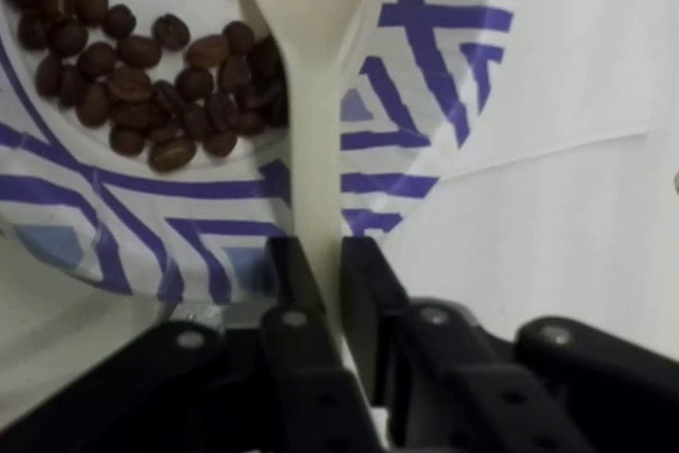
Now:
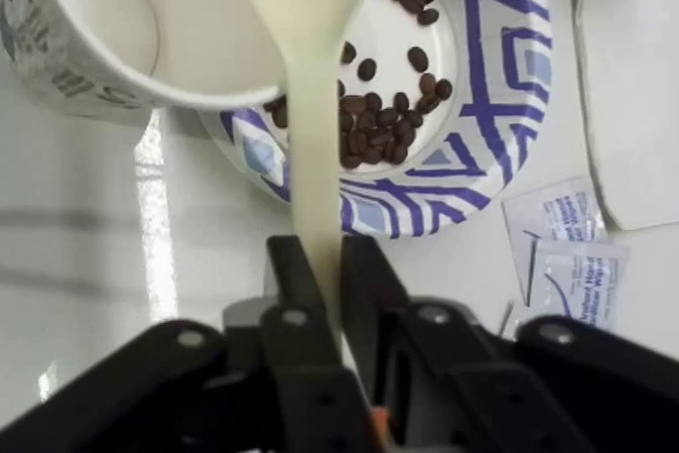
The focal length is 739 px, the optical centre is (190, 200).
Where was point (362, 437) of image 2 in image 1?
on the gripper
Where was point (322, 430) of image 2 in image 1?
on the gripper
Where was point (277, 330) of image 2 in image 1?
on the gripper
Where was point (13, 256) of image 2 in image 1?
out of view
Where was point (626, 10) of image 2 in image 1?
out of view
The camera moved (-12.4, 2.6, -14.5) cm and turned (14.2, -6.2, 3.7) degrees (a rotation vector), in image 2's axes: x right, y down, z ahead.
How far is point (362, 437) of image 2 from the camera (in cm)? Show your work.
In image 1: it moves with the camera, so can't triangulate
Depth by eye ≈ 9.0 cm
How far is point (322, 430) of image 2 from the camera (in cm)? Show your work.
In image 1: it moves with the camera, so can't triangulate
Depth by eye ≈ 9.1 cm
